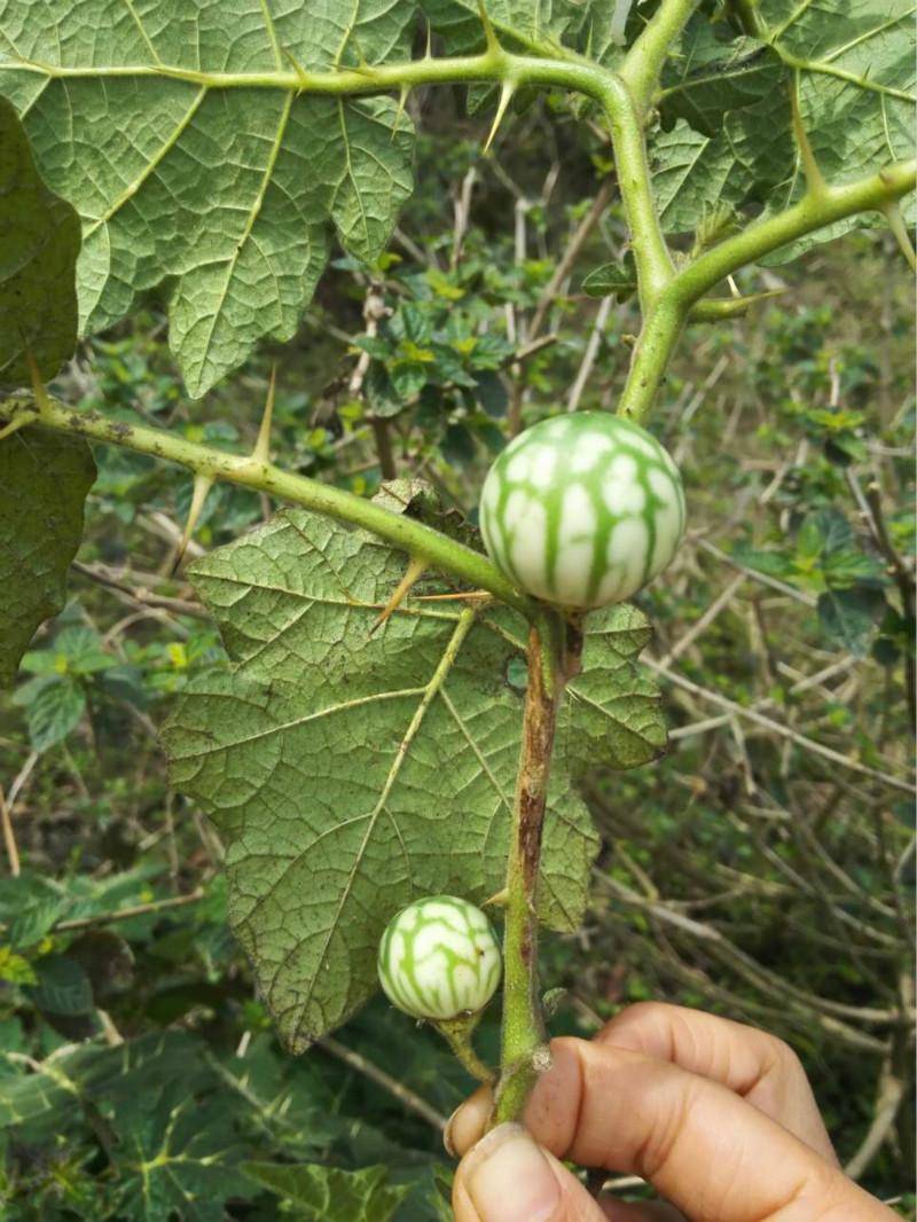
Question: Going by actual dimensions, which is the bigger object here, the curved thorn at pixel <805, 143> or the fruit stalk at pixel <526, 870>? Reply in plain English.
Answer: That's the fruit stalk.

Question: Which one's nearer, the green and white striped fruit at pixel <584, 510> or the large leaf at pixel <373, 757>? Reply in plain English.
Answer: Looks like the green and white striped fruit.

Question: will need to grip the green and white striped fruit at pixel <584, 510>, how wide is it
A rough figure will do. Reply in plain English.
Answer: Just about 1 in.

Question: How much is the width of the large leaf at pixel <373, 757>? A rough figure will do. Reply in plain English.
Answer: I'd estimate 3 in.

